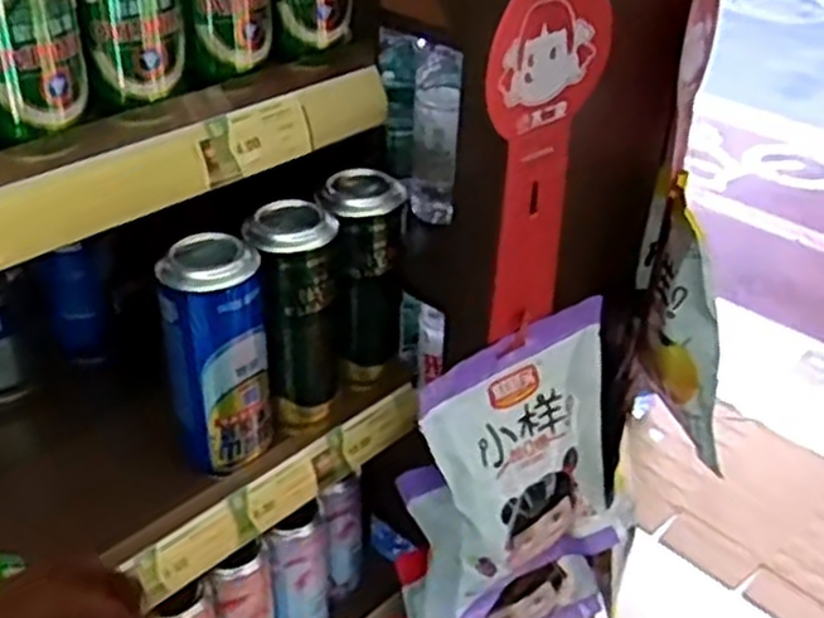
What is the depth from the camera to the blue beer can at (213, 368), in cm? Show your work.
Opposite edges: (204, 233), (225, 474)
Real size across the line of sight: about 16.0 cm
Size in the image = sqrt((225 - 204)^2 + (474 - 233)^2) = 242 px
Focal length: about 920 px
Depth = focal length * real size / size in the image = 920 * 16.0 / 242 = 60.8 cm
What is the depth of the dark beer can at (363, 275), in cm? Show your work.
Opposite edges: (345, 169), (376, 379)
Real size across the line of sight: about 16.0 cm
Size in the image = sqrt((376 - 345)^2 + (379 - 169)^2) = 212 px
Depth = focal length * real size / size in the image = 920 * 16.0 / 212 = 69.4 cm
